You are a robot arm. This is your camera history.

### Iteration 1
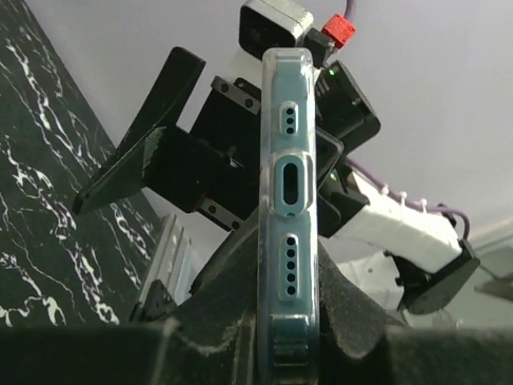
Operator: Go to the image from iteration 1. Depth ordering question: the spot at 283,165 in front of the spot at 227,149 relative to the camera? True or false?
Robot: True.

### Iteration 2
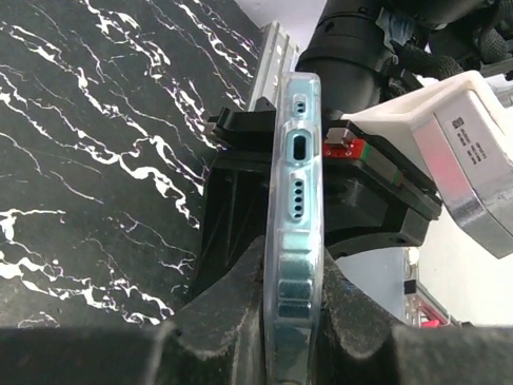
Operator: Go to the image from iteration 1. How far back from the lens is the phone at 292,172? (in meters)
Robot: 0.093

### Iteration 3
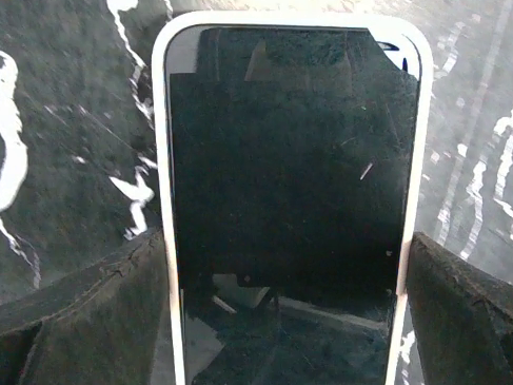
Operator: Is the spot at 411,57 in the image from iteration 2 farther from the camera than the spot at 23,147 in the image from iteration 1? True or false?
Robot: False.
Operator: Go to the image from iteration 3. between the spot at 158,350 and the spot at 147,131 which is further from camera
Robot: spot at 158,350

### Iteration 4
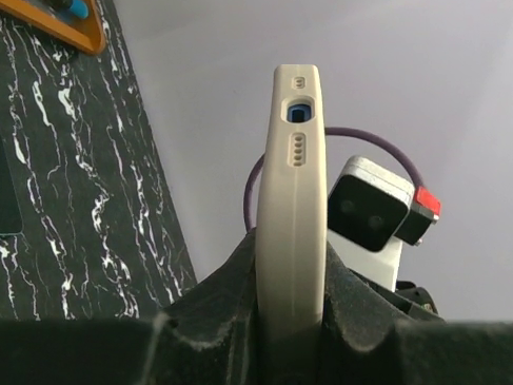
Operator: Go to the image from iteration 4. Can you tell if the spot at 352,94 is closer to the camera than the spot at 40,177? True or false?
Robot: False.
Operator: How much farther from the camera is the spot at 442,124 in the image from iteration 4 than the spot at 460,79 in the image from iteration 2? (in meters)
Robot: 0.602
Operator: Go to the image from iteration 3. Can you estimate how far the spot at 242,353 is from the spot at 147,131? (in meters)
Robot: 0.078
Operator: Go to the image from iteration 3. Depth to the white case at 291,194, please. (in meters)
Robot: 0.132
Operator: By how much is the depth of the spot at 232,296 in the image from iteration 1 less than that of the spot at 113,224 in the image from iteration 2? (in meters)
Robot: 0.345
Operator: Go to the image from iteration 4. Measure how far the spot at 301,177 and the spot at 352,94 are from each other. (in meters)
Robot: 0.712
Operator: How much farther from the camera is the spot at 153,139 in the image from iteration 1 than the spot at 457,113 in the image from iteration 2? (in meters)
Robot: 0.166
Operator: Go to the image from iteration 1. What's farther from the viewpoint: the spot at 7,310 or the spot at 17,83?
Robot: spot at 17,83
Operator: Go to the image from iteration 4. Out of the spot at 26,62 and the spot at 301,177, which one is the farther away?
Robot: spot at 26,62
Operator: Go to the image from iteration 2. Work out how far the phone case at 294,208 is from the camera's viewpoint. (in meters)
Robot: 0.093
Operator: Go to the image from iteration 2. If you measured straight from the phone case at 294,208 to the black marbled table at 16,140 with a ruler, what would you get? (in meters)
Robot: 0.362
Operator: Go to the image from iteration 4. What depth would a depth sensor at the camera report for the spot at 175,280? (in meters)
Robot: 0.719
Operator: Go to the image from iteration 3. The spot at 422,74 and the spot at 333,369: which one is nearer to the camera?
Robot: spot at 422,74
